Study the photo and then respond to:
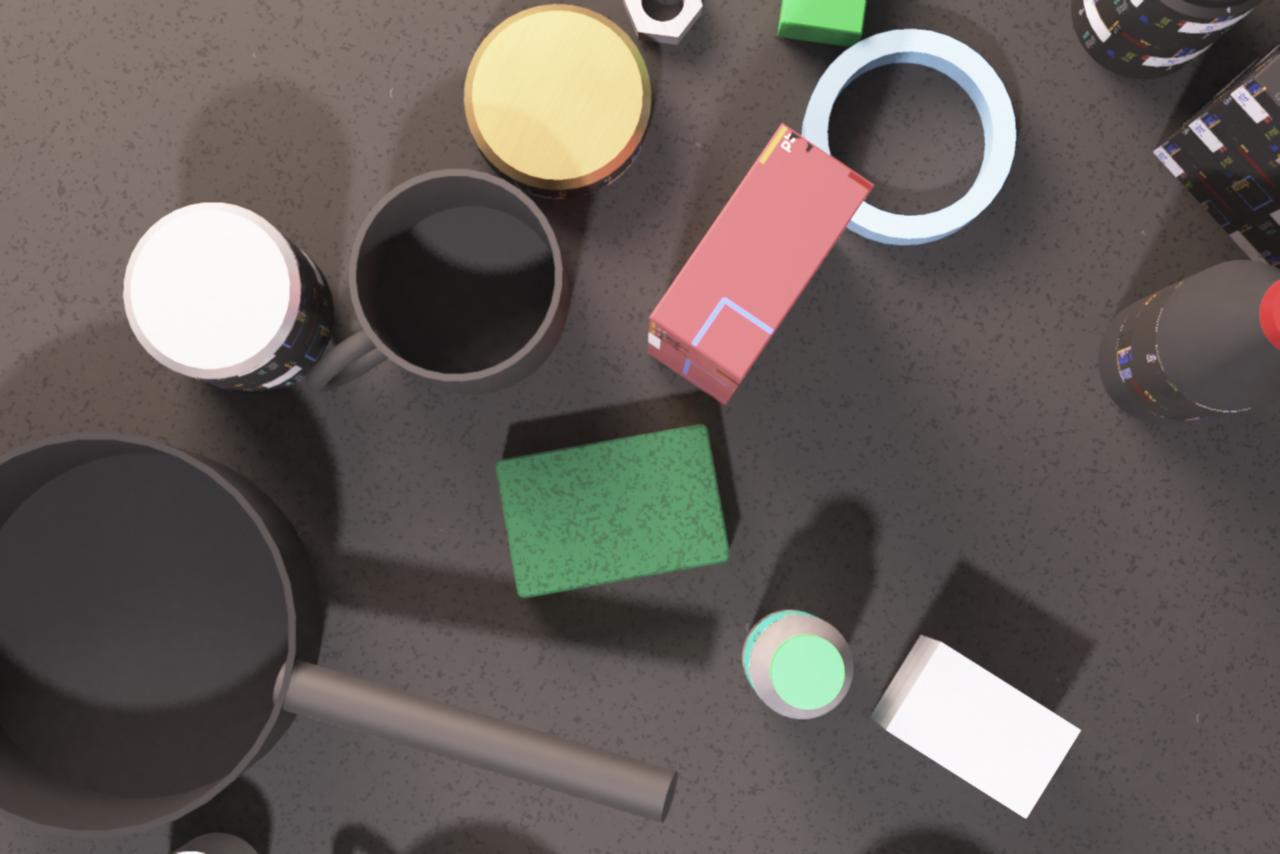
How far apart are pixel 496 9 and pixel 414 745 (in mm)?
349

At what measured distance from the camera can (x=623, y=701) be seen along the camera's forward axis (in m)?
1.02

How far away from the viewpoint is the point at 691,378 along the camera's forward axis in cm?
100.2

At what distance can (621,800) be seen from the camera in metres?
0.90

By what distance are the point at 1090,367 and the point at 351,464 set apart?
346 millimetres

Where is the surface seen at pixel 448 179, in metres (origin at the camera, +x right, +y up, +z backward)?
(-0.082, 0.106, -0.947)

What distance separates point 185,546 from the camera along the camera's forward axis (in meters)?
1.02

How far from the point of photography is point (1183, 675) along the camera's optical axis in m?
1.02

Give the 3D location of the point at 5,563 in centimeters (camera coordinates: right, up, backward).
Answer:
(-29.3, -6.3, -101.7)

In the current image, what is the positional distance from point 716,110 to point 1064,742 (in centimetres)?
33.0

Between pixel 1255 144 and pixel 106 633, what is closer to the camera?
pixel 1255 144

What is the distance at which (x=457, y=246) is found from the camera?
3.361 feet

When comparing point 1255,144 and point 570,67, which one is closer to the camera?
point 1255,144

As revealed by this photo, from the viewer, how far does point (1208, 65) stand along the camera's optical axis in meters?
1.03

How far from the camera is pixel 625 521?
99.0cm

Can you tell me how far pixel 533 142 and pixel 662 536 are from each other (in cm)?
18.7
